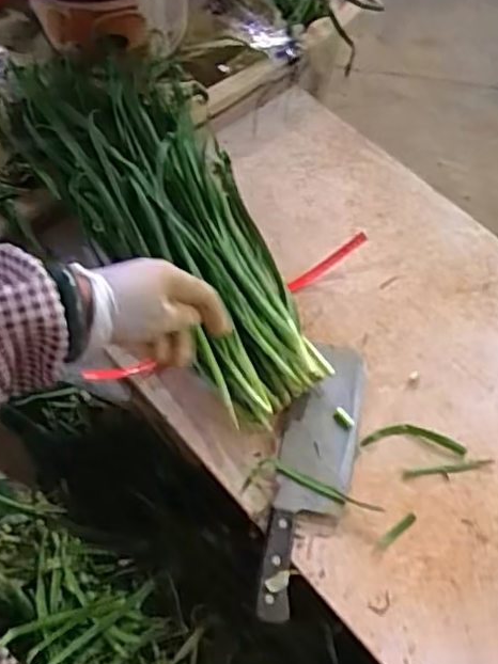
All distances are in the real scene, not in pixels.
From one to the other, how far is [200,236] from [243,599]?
371 mm

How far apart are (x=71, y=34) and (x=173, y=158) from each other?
18.9 centimetres

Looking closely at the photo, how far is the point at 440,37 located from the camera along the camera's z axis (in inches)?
51.41

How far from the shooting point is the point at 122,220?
0.731 m

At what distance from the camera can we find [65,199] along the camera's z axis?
747 mm

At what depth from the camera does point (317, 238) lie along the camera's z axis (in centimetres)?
77.0

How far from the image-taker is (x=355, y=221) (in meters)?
0.792

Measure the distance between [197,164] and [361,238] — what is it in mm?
197

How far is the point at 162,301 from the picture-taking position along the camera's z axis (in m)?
0.515

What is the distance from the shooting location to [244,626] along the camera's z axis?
724mm

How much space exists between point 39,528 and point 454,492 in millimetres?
416

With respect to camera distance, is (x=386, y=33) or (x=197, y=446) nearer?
(x=197, y=446)

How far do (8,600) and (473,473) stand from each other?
0.462 m

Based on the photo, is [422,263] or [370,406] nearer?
[370,406]

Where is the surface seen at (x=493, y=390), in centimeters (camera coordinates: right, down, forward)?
(23.9, 5.7, 69.6)

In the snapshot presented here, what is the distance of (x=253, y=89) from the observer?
86.1cm

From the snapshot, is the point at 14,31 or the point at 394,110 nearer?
the point at 14,31

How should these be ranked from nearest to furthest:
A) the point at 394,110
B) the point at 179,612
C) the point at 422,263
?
1. the point at 179,612
2. the point at 422,263
3. the point at 394,110

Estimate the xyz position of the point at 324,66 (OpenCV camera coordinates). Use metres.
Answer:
(0.100, -0.353, 0.924)

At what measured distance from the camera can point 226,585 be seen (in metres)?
0.712

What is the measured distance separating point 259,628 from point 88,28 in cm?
66.2

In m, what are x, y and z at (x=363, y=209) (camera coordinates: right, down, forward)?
(0.131, -0.140, 0.803)

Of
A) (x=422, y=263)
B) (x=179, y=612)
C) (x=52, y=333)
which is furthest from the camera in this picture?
(x=422, y=263)
